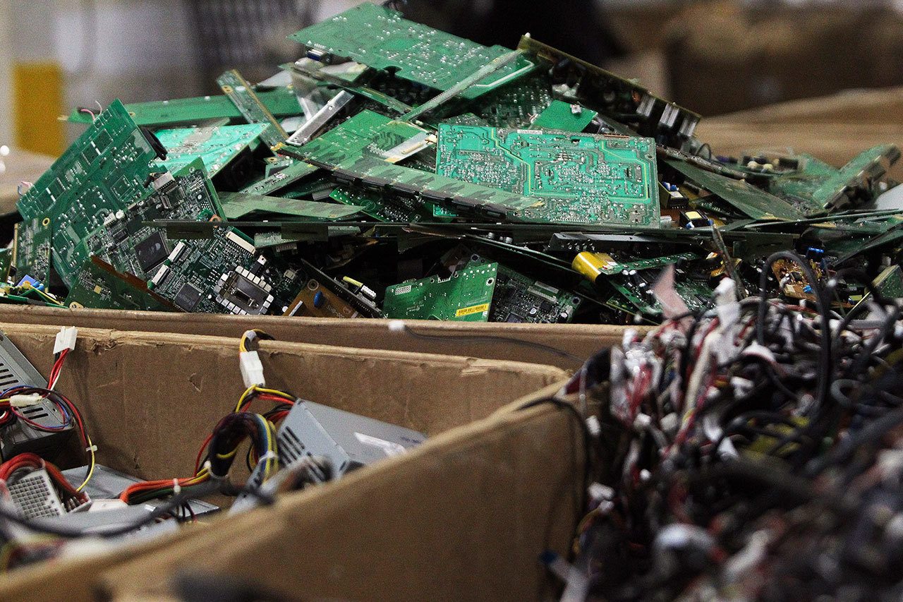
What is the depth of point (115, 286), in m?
2.307
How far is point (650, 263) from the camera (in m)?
2.104
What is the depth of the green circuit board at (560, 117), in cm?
253.5
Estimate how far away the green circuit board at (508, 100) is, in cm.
265.4
